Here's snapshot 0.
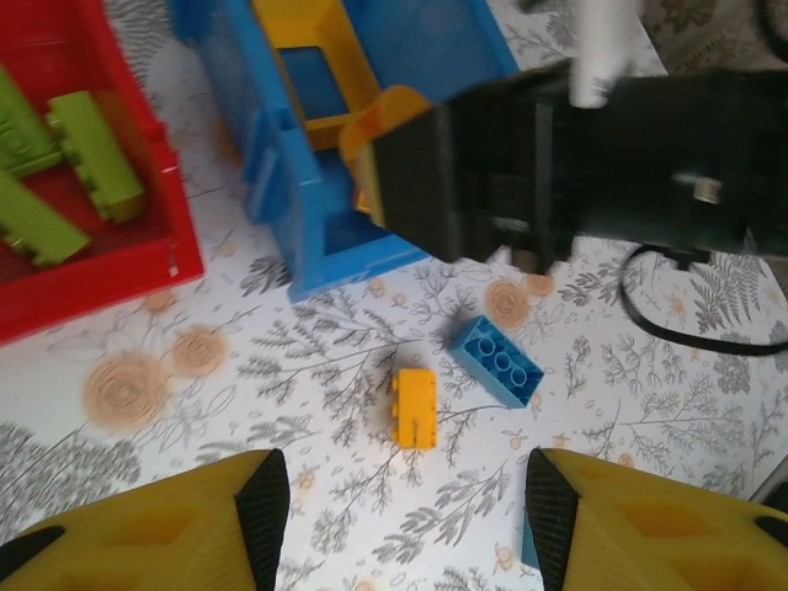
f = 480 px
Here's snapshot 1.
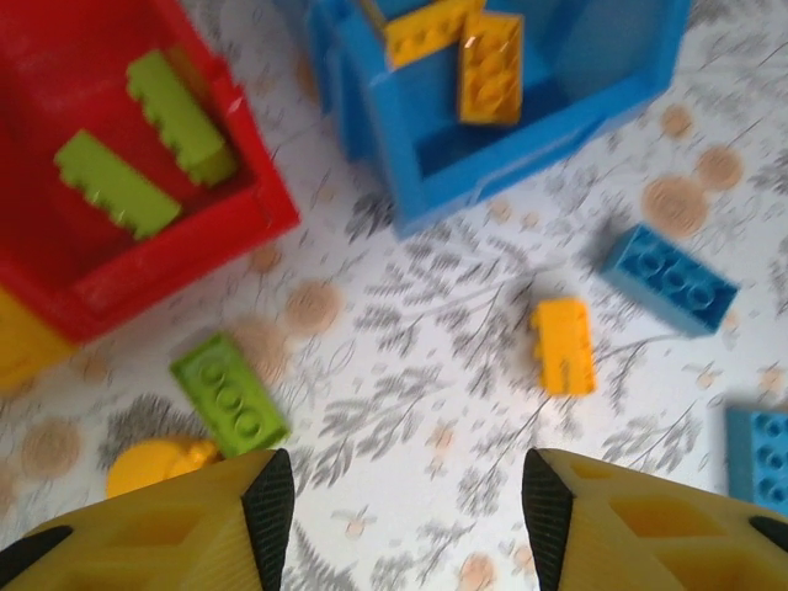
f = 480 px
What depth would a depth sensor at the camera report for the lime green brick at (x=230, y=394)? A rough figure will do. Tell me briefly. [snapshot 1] Somewhere near 24cm.
